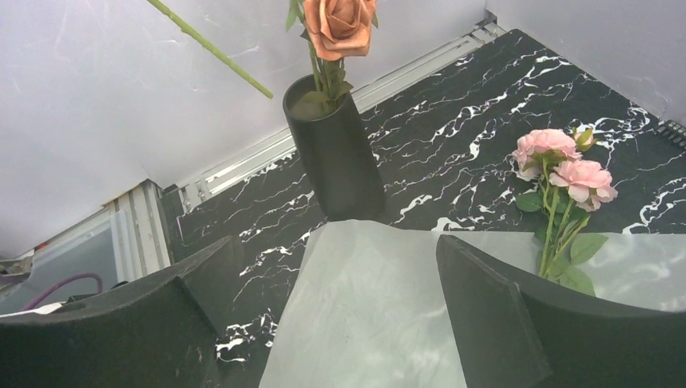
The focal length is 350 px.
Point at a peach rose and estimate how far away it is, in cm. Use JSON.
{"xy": [336, 18], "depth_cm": 23.7}
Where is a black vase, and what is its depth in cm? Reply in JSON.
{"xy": [332, 141], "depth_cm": 37.2}
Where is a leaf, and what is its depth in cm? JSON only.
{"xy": [586, 244], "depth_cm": 41.7}
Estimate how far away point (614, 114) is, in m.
0.514
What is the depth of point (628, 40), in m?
0.483
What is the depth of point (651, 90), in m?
0.487
